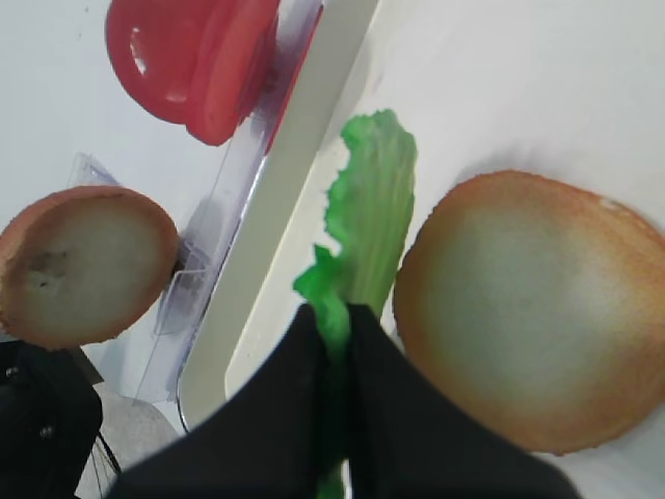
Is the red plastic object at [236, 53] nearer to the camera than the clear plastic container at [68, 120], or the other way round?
the red plastic object
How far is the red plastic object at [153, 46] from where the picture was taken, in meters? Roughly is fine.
approximately 0.22 m
